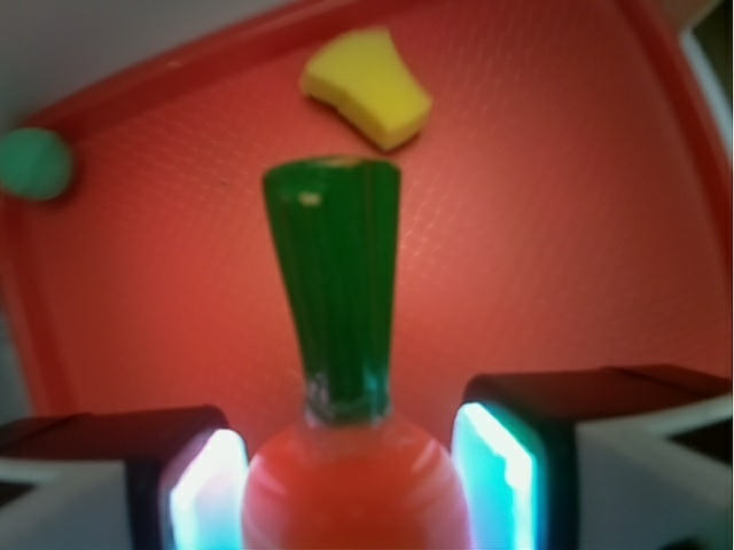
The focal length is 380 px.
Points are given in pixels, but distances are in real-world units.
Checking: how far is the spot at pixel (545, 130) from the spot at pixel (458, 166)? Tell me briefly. Just about 5.1cm.
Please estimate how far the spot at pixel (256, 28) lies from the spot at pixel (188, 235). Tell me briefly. It's about 11.6cm.
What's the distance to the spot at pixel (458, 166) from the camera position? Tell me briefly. I'd say 19.7cm.
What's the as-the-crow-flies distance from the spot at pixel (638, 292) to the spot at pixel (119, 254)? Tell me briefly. That's roughly 28.5cm.
